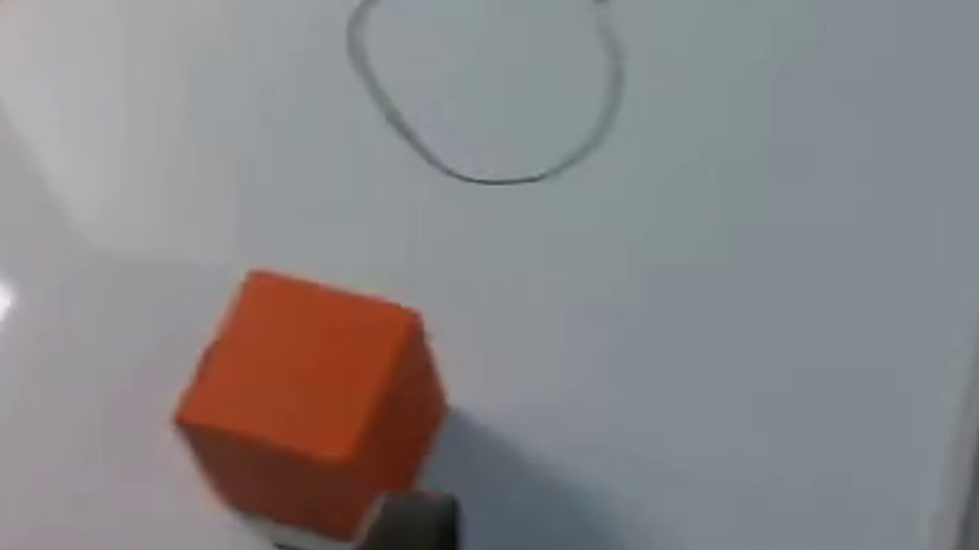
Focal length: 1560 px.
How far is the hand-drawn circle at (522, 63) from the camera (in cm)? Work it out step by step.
True size ≈ 8.6 cm
Edges: (370, 97), (619, 43)
Apparent size = √((619 - 370)² + (97 - 43)²) = 255 px
Depth = focal length × true size / apparent size = 1560 × 8.6 / 255 = 52.6 cm
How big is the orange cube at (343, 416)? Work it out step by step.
True size ≈ 6.9 cm
Edges: (197, 367), (429, 445)
Apparent size = √((429 - 197)² + (445 - 367)²) = 245 px
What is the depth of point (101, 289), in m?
0.492
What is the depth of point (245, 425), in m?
0.392
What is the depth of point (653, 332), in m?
0.457
